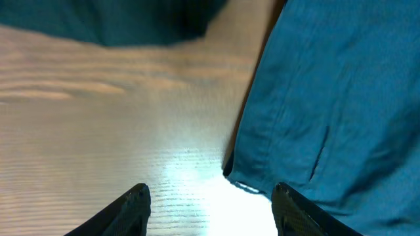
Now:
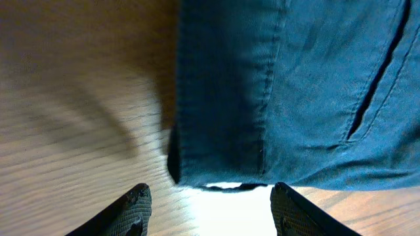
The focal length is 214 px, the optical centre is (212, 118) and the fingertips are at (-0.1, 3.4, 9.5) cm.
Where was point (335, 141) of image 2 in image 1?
[302, 181]
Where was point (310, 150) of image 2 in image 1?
[290, 183]
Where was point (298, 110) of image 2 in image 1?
[282, 160]
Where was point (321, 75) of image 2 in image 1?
[292, 146]
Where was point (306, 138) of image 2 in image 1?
[287, 176]
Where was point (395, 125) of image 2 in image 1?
[337, 182]
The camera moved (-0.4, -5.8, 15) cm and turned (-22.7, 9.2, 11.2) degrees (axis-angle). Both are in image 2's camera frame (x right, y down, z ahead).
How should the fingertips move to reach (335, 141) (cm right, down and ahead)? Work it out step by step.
Match in image 1: (302, 181)
Lens distortion: small
Corrected for the turn = (302, 181) rotated by (22.7, -9.2, -11.2) degrees = (264, 80)
Disparity in x = 264 − 335 = -71 px
Pixels from centre = 264 − 212 = 52 px
Depth = (focal length × move right − pixels from centre × move ahead) / disparity = (214 × (-0.4) − 52 × 15) / (-71) = (-85.6 − 780) / (-71) = -865.6 / (-71) = 12.2 cm
Right of the camera = (x − centre x) × depth / focal length = (335 − 212) × 12.2 / 214 = 7.0 cm
Down from the camera = (y − centre y) × depth / focal length = (141 − 118) × 12.2 / 214 = 1.3 cm
Offset = (right, down, depth) − fingertips = (7.0, 1.3, 12.2) − (-0.1, 3.4, 9.5) = (7.1, -2.1, 2.7) cm
Would the fingertips close on that exact spot? no
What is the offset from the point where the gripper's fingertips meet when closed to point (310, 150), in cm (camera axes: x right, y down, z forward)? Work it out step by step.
Match in image 1: (290, 183)
Lens distortion: small
Corrected for the turn = (290, 183) rotated by (22.7, -9.2, -11.2) degrees = (253, 84)
Disparity in y = 84 − 150 = -66 px
Pixels from centre = 84 − 118 = -34 px
Depth = (focal length × move down − pixels from centre × move ahead) / disparity = (214 × (-5.8) − (-34) × 15) / (-66) = (-1241.2 − (-510)) / (-66) = -731.2 / (-66) = 11.1 cm
Right of the camera = (x − centre x) × depth / focal length = (310 − 212) × 11.1 / 214 = 5.1 cm
Down from the camera = (y − centre y) × depth / focal length = (150 − 118) × 11.1 / 214 = 1.7 cm
Offset = (right, down, depth) − fingertips = (5.1, 1.7, 11.1) − (-0.1, 3.4, 9.5) = (5.2, -1.7, 1.6) cm
Would the fingertips close on that exact spot? no
